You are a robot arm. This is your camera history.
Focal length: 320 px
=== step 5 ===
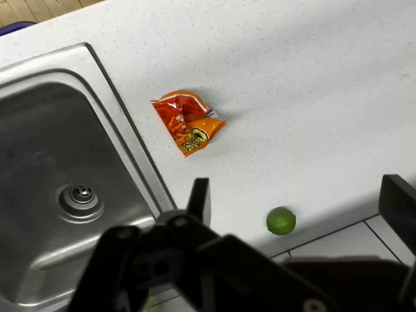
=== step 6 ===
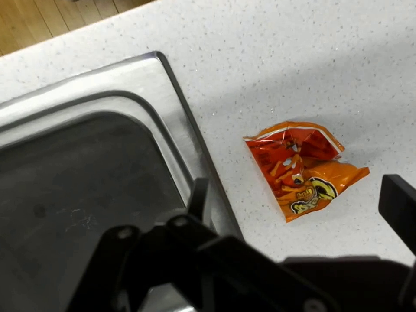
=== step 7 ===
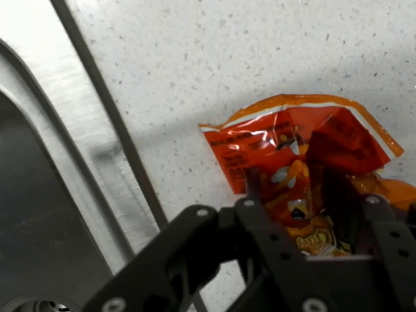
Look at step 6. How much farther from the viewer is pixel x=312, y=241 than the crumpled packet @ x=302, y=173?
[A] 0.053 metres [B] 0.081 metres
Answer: B
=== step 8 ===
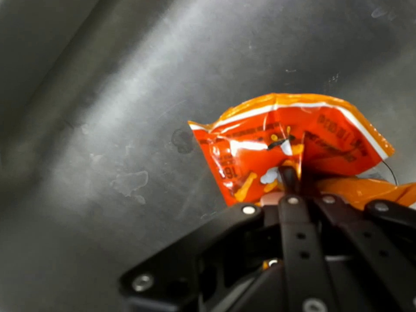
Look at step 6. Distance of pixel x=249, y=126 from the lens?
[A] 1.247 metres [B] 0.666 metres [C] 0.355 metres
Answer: C
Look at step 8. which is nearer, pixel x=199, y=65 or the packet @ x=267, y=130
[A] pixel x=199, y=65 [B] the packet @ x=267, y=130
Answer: B
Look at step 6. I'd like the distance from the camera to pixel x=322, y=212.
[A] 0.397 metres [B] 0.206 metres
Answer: A
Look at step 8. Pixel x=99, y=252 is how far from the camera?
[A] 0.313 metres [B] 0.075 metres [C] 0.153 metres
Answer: A
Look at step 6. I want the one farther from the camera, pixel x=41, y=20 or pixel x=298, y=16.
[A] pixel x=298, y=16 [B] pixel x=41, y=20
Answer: B
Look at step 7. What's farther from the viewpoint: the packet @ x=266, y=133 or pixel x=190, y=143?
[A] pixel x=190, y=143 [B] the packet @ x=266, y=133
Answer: A
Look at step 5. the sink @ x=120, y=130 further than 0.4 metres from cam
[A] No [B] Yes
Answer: B
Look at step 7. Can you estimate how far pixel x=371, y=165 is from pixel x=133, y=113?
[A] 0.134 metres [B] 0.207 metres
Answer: A
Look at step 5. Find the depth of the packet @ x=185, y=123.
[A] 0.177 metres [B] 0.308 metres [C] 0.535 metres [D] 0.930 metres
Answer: C
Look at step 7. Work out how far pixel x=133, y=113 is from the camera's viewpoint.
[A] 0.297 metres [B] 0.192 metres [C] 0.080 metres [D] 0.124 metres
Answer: B
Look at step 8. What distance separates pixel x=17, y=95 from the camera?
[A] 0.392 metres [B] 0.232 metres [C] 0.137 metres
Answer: B
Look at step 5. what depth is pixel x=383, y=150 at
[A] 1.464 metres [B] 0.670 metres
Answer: B
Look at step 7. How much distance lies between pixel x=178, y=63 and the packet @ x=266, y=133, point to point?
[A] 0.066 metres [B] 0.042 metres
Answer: A
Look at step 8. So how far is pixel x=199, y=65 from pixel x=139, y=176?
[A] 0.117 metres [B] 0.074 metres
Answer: A
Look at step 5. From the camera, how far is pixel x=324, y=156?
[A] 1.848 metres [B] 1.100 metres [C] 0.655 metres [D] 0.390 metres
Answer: C
